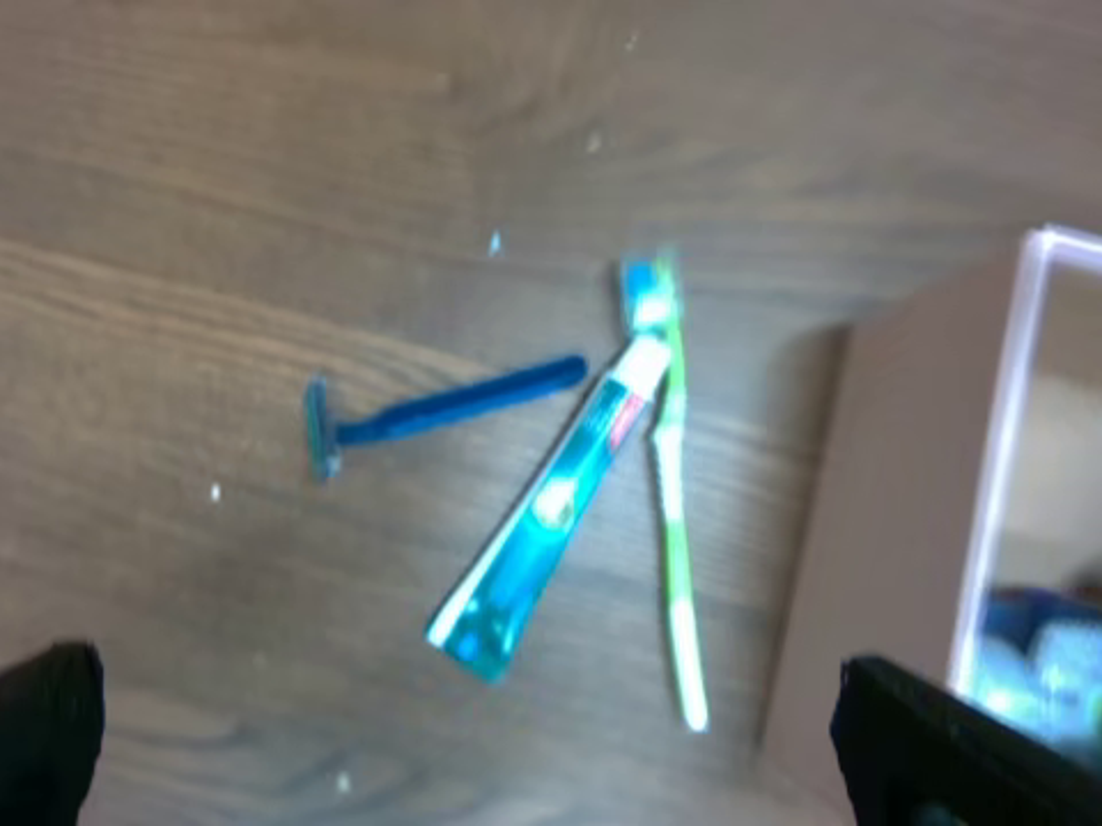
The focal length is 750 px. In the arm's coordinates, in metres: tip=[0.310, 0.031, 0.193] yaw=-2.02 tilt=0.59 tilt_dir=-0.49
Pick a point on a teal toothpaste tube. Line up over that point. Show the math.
Teal toothpaste tube: at (476, 629)
Spot straight below the gripper: (458, 569)
Error right in the image: about 0.007 m
Error up in the image: about -0.022 m
Image right, in the arm's axes = (cos(yaw), sin(yaw)) = (cos(-2.02), sin(-2.02)) = (-0.434, -0.901)
Image up, in the arm's axes = (-sin(yaw), cos(yaw)) = (0.901, -0.434)
Move = error right * image right + error up * image up = 0.007 * (-0.434, -0.901) + (-0.022) * (0.901, -0.434) = (-0.023, 0.003) m
New position = tip + move = (0.310, 0.031) + (-0.023, 0.003) = (0.287, 0.034) m
Distance to move = sqrt((-0.023)^2 + 0.003^2) = 0.023 m
Lined up already (within 0.02 m)? 0.023 >= 0.02, so no
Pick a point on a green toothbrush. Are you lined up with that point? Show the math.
Green toothbrush: at (648, 276)
Spot straight below the gripper: (458, 569)
Error right in the image: about 0.076 m
Error up in the image: about 0.120 m
Image right, in the arm's axes = (cos(yaw), sin(yaw)) = (cos(-2.02), sin(-2.02)) = (-0.434, -0.901)
Image up, in the arm's axes = (-sin(yaw), cos(yaw)) = (0.901, -0.434)
Move = error right * image right + error up * image up = 0.076 * (-0.434, -0.901) + 0.120 * (0.901, -0.434) = (0.075, -0.121) m
New position = tip + move = (0.310, 0.031) + (0.075, -0.121) = (0.385, -0.090) m
Distance to move = sqrt(0.075^2 + (-0.121)^2) = 0.142 m
Lined up (within 0.02 m)? 0.142 >= 0.02, so no
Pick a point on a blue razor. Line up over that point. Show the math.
Blue razor: at (455, 404)
Spot straight below the gripper: (458, 569)
Error right in the image: about -0.002 m
Error up in the image: about 0.066 m
Image right, in the arm's axes = (cos(yaw), sin(yaw)) = (cos(-2.02), sin(-2.02)) = (-0.434, -0.901)
Image up, in the arm's axes = (-sin(yaw), cos(yaw)) = (0.901, -0.434)
Move = error right * image right + error up * image up = -0.002 * (-0.434, -0.901) + 0.066 * (0.901, -0.434) = (0.060, -0.027) m
New position = tip + move = (0.310, 0.031) + (0.060, -0.027) = (0.370, 0.004) m
Distance to move = sqrt(0.060^2 + (-0.027)^2) = 0.066 m
Lined up already (within 0.02 m)? 0.066 >= 0.02, so no
